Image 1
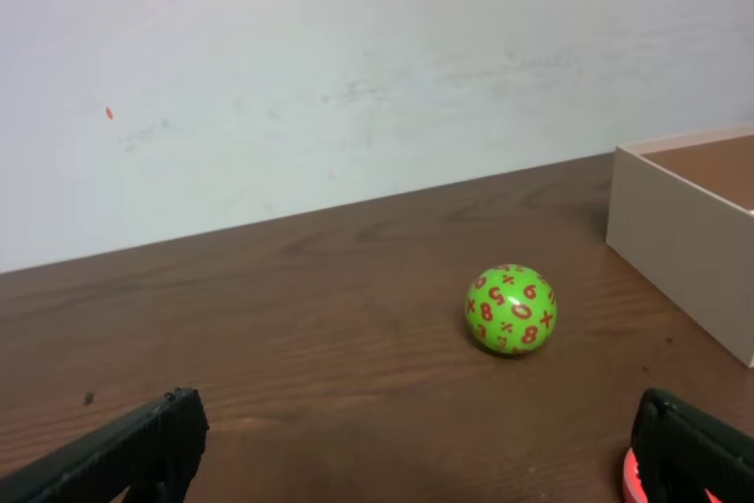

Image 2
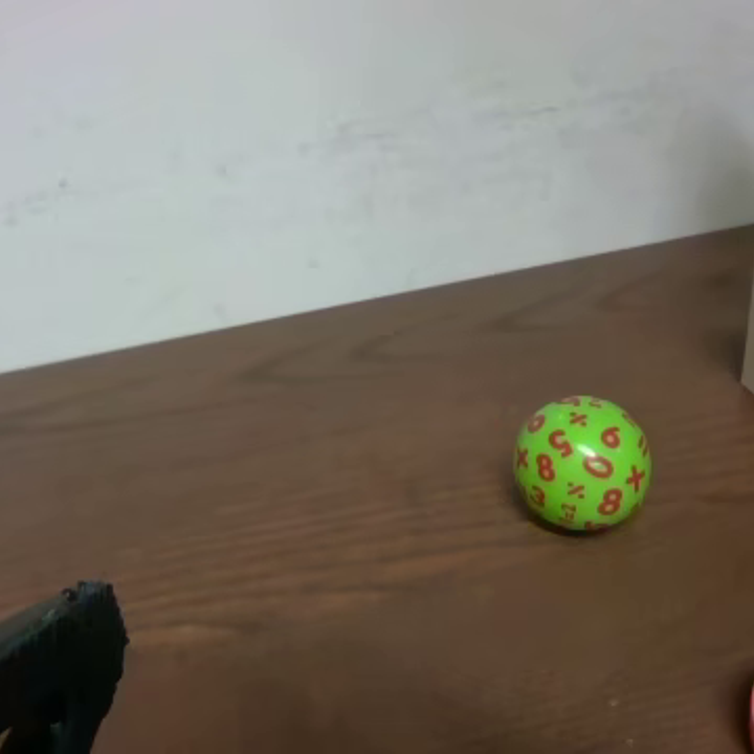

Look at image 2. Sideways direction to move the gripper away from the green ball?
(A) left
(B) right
(A)
